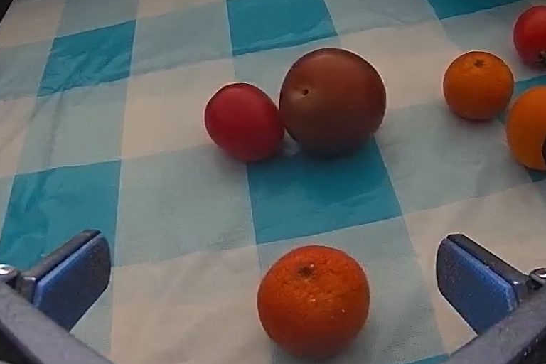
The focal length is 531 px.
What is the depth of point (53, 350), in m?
0.071
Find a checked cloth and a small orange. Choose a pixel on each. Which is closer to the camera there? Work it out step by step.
Checked cloth: at (155, 191), depth ≈ 21.7 cm
Small orange: at (313, 301), depth ≈ 14.5 cm
Comparison: 14.5 < 21.7
Closer to the camera: small orange
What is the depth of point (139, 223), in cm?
20.6
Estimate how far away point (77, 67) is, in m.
0.286
